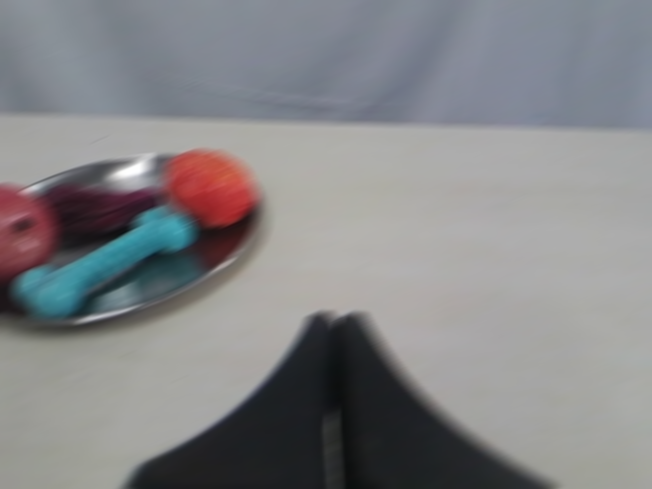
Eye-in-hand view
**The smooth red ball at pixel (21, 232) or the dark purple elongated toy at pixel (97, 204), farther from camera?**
The dark purple elongated toy

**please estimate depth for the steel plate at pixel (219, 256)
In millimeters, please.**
438 mm

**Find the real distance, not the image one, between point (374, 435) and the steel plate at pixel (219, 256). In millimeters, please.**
382 mm

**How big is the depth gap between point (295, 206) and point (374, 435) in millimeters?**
454 mm

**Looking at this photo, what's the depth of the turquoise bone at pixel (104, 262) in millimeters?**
407 mm

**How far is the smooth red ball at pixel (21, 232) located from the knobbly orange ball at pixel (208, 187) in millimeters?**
151 mm

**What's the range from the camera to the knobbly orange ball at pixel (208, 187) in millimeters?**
463 mm

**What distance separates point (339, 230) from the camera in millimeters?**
484 mm

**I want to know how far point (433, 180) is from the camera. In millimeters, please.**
565 mm

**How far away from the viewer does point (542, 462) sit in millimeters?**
286 mm

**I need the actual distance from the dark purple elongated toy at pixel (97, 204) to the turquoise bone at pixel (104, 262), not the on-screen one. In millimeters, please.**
78 mm

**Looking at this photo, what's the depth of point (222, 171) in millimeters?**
474 mm

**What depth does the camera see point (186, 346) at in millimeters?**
360 mm

